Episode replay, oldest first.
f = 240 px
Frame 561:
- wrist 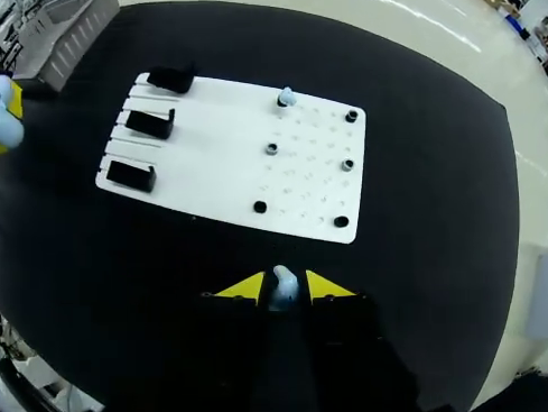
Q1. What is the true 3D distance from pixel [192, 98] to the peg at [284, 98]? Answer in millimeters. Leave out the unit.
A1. 109

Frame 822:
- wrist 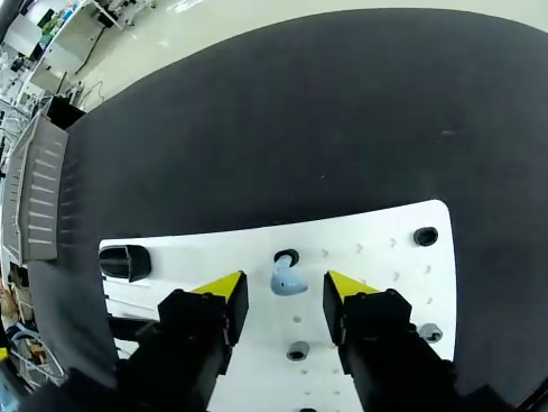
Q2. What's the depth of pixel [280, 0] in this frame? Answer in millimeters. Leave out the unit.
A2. 1181

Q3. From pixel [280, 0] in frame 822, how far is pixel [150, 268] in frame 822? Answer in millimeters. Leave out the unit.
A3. 1780

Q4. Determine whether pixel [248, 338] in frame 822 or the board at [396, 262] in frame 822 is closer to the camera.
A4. board at [396, 262] in frame 822

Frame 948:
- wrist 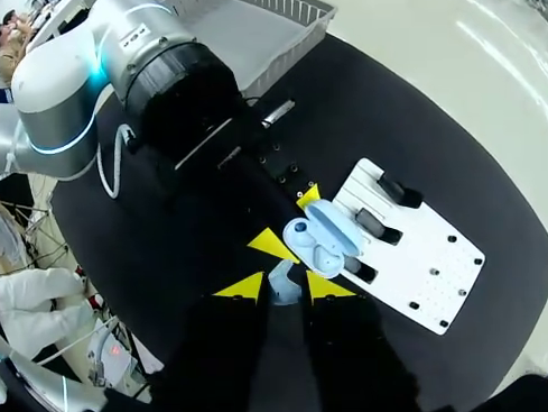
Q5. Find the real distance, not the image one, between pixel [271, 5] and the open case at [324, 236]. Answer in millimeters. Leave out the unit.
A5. 479

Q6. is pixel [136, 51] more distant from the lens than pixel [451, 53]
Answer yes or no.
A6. No.

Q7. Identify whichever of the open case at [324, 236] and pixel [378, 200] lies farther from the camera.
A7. pixel [378, 200]

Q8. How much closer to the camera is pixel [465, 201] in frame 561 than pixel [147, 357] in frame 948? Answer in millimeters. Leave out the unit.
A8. 521

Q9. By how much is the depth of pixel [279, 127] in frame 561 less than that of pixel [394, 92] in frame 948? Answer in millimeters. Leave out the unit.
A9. 91

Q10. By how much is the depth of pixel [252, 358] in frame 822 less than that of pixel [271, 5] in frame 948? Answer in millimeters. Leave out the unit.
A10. 221

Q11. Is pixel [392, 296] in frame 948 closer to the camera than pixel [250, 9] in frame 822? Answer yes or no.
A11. Yes.

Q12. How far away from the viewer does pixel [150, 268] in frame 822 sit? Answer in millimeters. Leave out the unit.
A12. 170

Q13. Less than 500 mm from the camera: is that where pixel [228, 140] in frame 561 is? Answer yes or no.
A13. Yes.

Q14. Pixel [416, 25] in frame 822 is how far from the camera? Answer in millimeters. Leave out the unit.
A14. 134

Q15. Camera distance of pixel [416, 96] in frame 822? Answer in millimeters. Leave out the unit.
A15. 130

